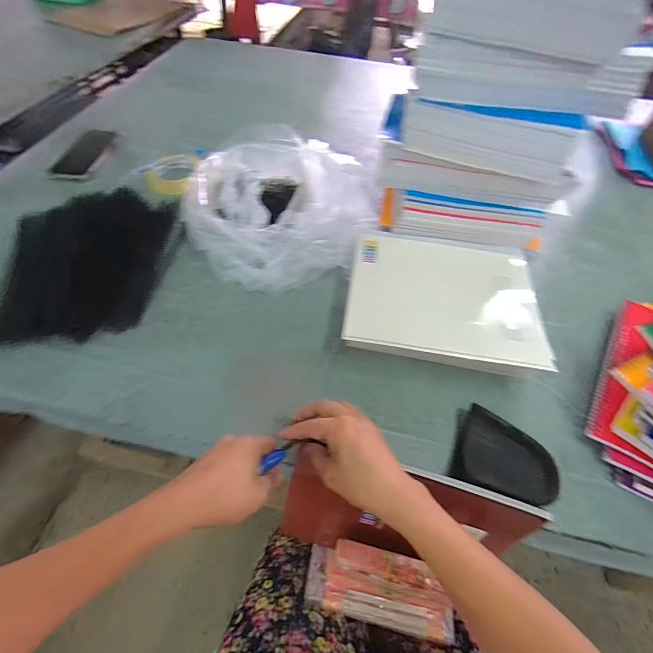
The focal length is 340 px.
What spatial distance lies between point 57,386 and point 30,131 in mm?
1346

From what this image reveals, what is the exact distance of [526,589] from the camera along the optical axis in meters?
0.255

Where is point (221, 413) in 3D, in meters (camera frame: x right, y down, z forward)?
(-0.128, 0.106, 0.419)

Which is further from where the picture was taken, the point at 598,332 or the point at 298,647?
the point at 598,332

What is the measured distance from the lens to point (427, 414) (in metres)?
0.428

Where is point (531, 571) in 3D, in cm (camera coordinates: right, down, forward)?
(61.4, 73.5, 103.0)

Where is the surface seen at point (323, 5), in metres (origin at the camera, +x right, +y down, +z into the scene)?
(-0.018, -1.704, 1.819)

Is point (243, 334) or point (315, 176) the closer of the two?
point (243, 334)

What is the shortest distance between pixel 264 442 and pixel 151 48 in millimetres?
2309

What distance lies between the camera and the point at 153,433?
0.403 m

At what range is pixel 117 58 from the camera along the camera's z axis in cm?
173.4

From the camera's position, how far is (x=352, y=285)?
1.543 ft

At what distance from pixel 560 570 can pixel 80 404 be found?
4.320 ft

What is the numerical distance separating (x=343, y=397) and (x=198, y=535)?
92.4cm

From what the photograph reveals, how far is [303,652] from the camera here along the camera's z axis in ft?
1.308

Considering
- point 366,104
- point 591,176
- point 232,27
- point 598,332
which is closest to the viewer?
point 598,332

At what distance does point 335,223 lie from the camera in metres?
0.558

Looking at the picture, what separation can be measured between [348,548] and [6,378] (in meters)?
0.481

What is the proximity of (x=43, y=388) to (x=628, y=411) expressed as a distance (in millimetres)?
710

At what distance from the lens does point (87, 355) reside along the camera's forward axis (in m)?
0.451

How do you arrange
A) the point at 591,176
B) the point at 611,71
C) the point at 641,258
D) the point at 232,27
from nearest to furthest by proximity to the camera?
the point at 611,71 → the point at 641,258 → the point at 591,176 → the point at 232,27

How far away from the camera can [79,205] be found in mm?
581
